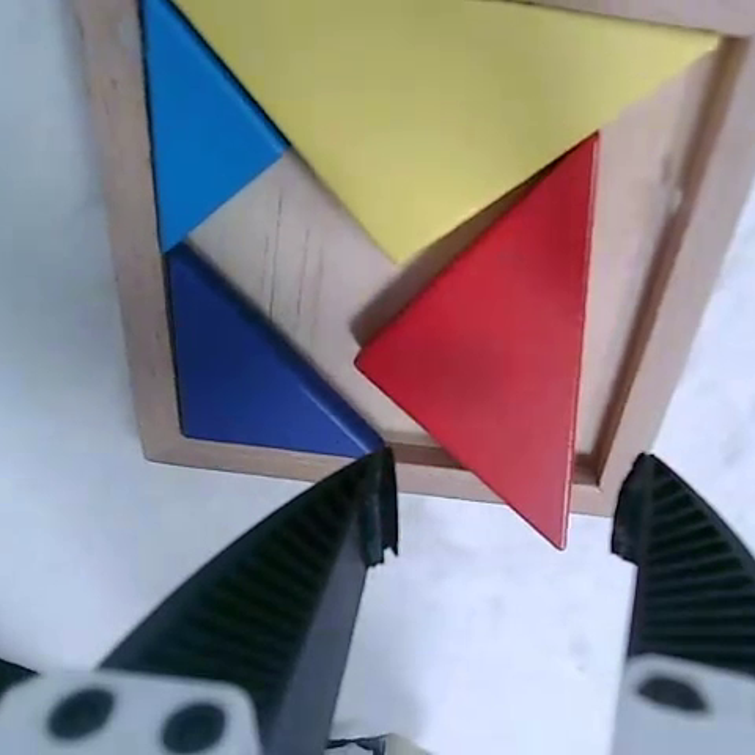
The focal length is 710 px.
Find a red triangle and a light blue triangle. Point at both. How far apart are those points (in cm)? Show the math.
Red triangle: pixel (497, 354), depth ≈ 15.5 cm
Light blue triangle: pixel (203, 126), depth ≈ 13.6 cm
Offset across the image ≈ 7.2 cm
Depth offset = 15.5 − 13.6 = 1.9 cm
Straight-line distance = √(offset across the image² + depth offset²) = √(7.2² + 1.9²) = 7.4 cm
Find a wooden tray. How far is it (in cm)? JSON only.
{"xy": [142, 299], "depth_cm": 15.6}
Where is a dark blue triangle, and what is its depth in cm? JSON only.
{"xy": [243, 378], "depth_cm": 16.7}
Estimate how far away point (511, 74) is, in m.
0.122
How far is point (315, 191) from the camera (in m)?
0.144
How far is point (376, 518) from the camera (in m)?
0.119
